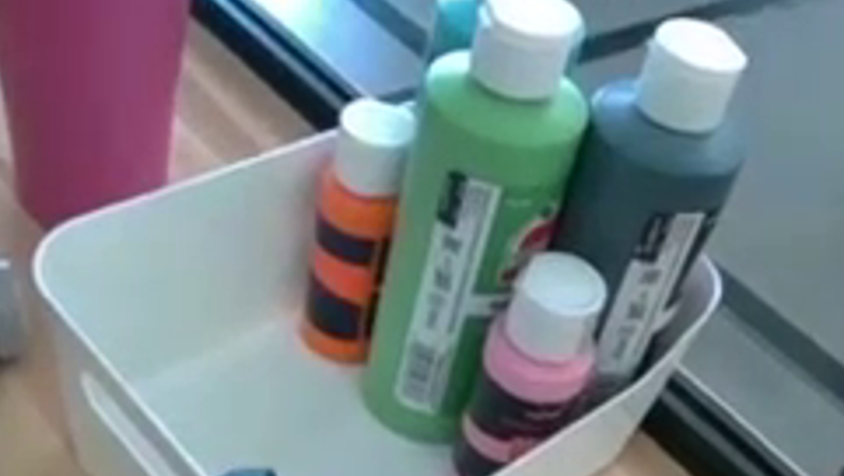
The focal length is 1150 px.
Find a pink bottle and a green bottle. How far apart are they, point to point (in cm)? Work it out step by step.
Pink bottle: at (534, 379), depth ≈ 34.5 cm
Green bottle: at (502, 106), depth ≈ 32.4 cm
Gap in the image plane ≈ 7.9 cm
Depth gap = 34.5 − 32.4 = 2.1 cm
Distance = √(gap in the image plane² + depth gap²) = √(7.9² + 2.1²) = 8.2 cm
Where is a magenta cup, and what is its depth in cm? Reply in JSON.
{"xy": [82, 1], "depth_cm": 38.3}
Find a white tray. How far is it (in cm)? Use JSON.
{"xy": [197, 393], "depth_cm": 40.7}
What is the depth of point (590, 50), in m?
2.365
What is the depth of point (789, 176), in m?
2.185
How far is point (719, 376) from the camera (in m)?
1.743
